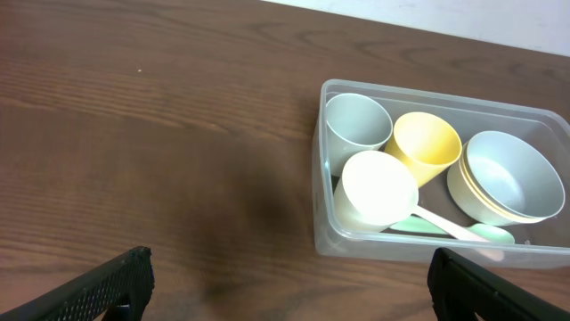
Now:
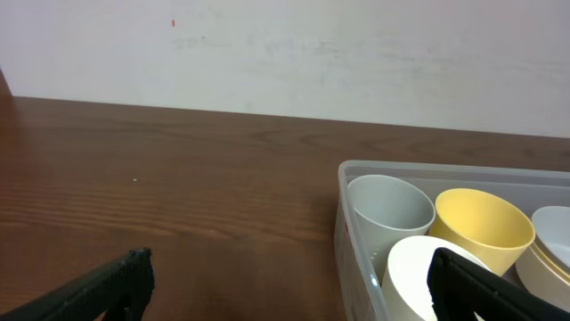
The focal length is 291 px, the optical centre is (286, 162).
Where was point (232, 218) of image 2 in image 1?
[229, 114]
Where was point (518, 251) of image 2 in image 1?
[444, 167]
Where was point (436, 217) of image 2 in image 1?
[391, 135]
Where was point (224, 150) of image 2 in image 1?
[221, 42]
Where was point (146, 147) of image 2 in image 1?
[144, 33]
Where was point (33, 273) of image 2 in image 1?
[75, 150]
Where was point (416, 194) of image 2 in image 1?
[381, 114]
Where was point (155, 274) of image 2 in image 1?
[170, 157]
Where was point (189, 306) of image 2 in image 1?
[198, 182]
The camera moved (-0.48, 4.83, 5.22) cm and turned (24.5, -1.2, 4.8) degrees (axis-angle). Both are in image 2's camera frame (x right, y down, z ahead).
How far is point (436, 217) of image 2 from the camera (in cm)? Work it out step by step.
Match in image 1: (391, 135)
Lens distortion: small
Without the rotation = (391, 135) rotated by (-24.5, 1.2, -4.8) degrees = (406, 254)
Shift in y = 254 - 217 = 37 px
Pixels from centre = 254 - 162 = 92 px
Depth = (focal length * move down - pixels from centre * move ahead) / shift = (291 * 4.83 - 92 * 5.22) / 37 = (1405.53 - 480.24) / 37 = 925.29 / 37 = 25.0 cm
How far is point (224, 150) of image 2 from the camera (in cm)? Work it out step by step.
Match in image 1: (221, 42)
Lens distortion: small
Without the rotation = (221, 42) rotated by (-24.5, 1.2, -4.8) degrees = (228, 178)
Shift in y = 178 - 150 = 28 px
Pixels from centre = 178 - 162 = 16 px
Depth = (focal length * move down - pixels from centre * move ahead) / shift = (291 * 4.83 - 16 * 5.22) / 28 = (1405.53 - 83.52) / 28 = 1322.01 / 28 = 47.2 cm
